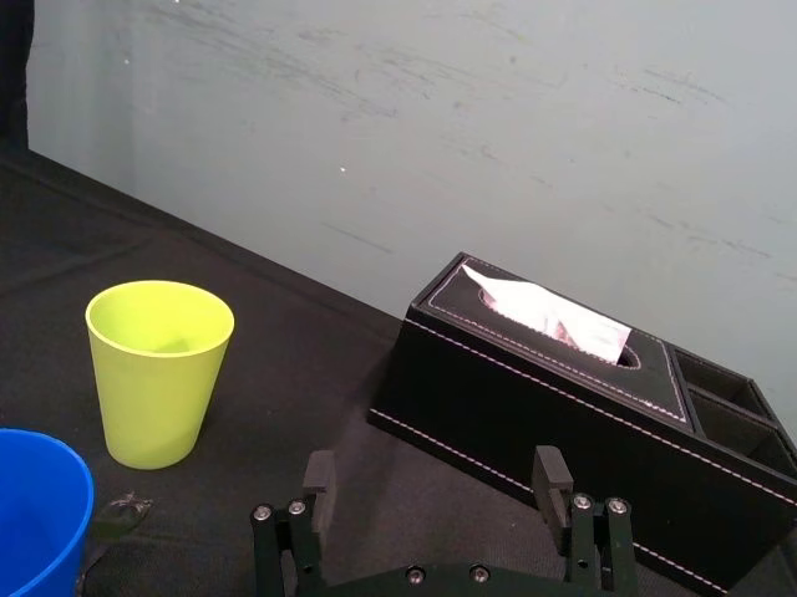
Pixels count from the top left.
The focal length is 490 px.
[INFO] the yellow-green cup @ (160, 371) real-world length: 96 mm
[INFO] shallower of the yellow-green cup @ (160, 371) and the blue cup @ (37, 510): The blue cup
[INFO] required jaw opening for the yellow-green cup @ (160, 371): 56 mm
